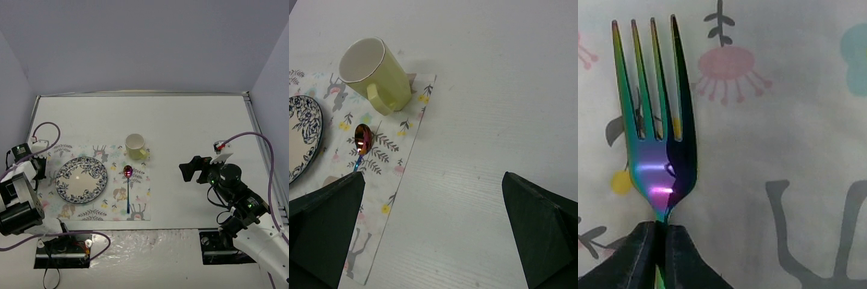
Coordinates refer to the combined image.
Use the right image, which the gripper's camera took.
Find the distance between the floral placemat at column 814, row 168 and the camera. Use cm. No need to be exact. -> About 13 cm from the camera.
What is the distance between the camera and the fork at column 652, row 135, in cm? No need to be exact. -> It's roughly 13 cm from the lens.
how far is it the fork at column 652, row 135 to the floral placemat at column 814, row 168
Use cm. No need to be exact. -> ~5 cm
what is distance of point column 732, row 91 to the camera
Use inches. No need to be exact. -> It's roughly 5 in from the lens.
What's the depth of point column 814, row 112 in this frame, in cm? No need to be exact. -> Around 13 cm.
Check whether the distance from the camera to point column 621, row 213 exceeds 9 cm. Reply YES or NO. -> YES
